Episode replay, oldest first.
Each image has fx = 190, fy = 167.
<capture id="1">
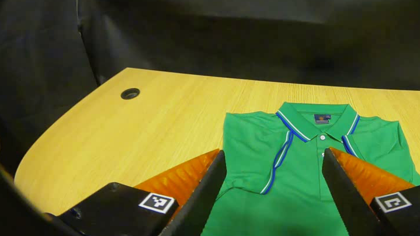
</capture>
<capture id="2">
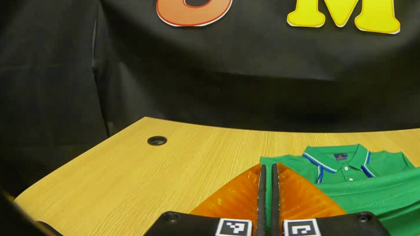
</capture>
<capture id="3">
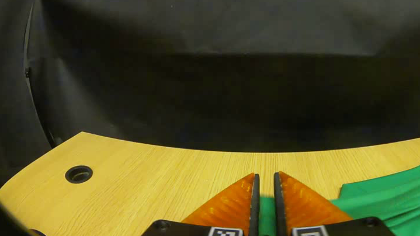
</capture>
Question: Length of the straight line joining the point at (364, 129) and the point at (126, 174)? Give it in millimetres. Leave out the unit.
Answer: 356

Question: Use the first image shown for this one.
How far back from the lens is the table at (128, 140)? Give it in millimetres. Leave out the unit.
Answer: 326

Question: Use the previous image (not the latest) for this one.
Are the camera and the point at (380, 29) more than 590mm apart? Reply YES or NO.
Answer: NO

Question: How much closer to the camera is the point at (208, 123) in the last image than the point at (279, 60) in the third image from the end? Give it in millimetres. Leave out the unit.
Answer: 96

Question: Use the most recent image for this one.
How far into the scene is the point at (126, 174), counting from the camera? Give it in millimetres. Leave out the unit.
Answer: 240

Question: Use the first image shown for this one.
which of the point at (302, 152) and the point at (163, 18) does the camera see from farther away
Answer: point at (163, 18)

